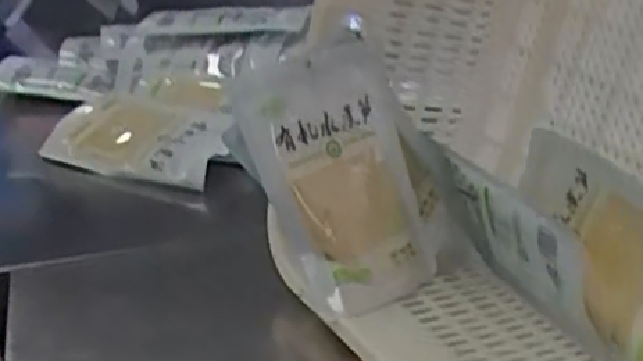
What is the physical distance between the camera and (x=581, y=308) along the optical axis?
84.8 cm

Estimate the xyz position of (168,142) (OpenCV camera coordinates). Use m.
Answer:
(-0.207, -0.052, 1.177)

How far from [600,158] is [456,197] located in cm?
15.1

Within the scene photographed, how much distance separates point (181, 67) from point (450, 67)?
21.47 inches

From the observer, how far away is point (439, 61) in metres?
0.885

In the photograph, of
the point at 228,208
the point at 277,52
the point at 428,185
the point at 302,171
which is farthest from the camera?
the point at 277,52

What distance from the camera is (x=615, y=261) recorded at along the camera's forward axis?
0.826 m

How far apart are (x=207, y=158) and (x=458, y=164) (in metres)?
0.409

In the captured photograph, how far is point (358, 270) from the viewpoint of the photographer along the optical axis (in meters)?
0.839

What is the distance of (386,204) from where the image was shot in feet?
2.890

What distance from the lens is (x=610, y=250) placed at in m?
0.831

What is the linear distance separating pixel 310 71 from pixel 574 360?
0.376 meters

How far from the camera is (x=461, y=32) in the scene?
3.053 feet

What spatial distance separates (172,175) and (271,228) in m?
0.284

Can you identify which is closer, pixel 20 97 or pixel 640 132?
pixel 640 132

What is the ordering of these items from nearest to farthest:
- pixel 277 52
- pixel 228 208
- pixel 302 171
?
1. pixel 302 171
2. pixel 228 208
3. pixel 277 52

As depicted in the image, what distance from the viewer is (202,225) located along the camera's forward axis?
1129 mm

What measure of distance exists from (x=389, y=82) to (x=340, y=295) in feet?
0.754

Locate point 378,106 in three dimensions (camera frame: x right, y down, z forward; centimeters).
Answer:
(5.8, -7.6, 88.3)

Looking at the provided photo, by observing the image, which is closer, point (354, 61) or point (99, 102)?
point (354, 61)

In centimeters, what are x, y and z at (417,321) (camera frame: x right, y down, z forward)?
(9.4, 13.8, 84.6)

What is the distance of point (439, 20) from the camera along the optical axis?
0.894 m

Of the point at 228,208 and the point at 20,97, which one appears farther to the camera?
the point at 20,97
